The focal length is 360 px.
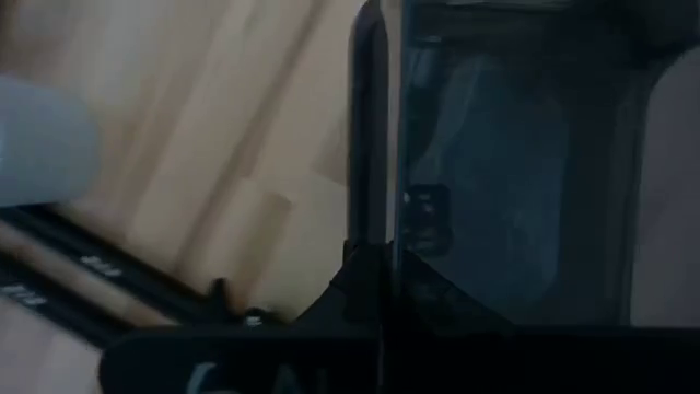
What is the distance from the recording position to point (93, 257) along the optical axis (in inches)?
10.97

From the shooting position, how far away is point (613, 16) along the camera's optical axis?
226 mm

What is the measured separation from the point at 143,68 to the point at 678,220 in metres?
0.407

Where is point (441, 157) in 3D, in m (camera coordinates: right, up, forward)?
(0.060, 0.030, 0.240)

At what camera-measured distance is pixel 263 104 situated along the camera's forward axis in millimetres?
268

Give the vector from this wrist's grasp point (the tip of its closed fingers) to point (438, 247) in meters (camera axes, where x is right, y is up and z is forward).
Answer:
(0.048, -0.013, 0.132)

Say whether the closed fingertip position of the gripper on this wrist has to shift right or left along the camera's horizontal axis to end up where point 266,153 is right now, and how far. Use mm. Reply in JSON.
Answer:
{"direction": "left", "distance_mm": 76}

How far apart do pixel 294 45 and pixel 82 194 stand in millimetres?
214

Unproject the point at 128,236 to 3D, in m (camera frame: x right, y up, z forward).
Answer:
(-0.184, -0.030, 0.288)

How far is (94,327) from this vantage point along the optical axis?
0.920ft

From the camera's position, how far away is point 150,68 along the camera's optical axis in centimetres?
27.7

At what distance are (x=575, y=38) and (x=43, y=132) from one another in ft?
1.180

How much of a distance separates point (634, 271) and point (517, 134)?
12.7 cm

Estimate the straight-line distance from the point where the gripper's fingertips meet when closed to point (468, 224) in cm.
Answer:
14.7

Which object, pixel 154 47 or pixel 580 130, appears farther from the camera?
pixel 154 47

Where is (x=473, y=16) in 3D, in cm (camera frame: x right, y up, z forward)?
(7.7, 11.8, 22.6)

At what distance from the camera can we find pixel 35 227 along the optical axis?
0.937ft

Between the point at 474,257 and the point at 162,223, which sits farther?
the point at 162,223

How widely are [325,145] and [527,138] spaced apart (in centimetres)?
14.0

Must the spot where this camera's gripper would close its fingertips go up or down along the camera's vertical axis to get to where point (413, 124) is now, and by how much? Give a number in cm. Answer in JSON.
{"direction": "up", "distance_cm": 7.1}

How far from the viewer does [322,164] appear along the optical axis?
266 mm

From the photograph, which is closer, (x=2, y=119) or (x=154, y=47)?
(x=2, y=119)

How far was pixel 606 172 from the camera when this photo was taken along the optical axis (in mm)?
236

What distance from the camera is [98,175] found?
0.288 meters
